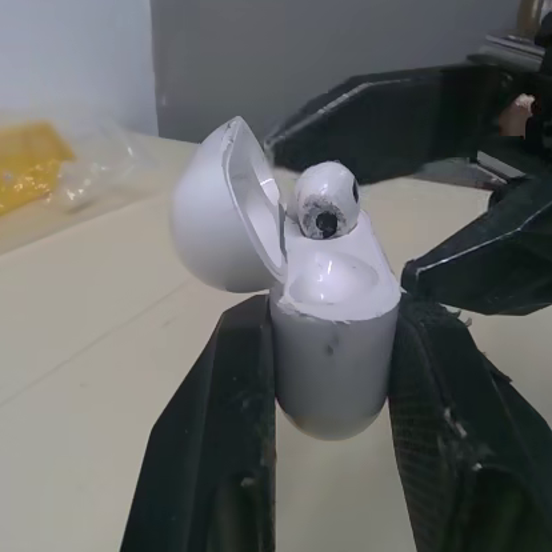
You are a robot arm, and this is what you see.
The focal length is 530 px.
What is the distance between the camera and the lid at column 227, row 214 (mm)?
About 78 mm from the camera.
